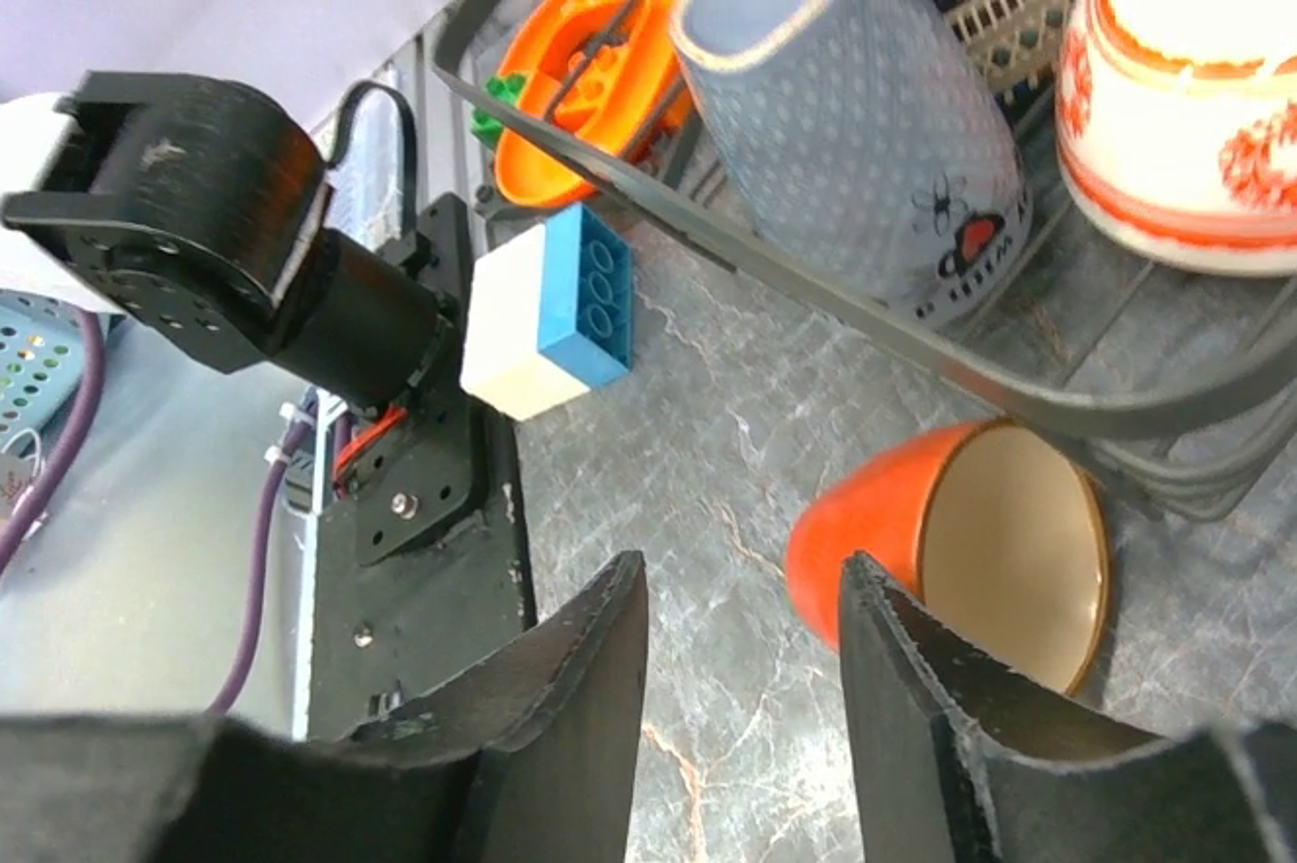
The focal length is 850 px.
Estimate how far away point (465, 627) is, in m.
0.31
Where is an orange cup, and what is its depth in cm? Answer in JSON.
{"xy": [971, 512], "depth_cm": 17.0}
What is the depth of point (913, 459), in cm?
17.0
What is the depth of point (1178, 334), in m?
0.21
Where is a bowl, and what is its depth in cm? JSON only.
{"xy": [1253, 116], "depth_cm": 15.8}
